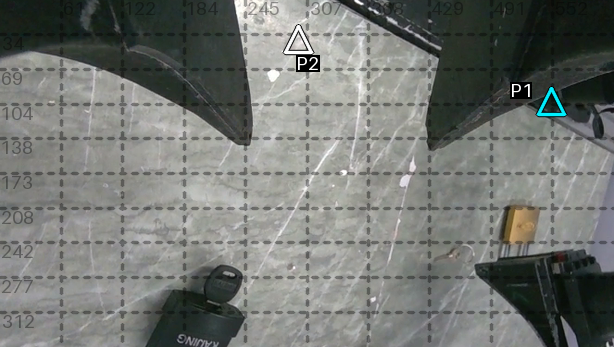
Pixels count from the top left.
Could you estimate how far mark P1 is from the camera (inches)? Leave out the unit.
20.3

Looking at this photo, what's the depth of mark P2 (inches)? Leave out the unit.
12.5

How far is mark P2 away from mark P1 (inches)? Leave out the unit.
15.1

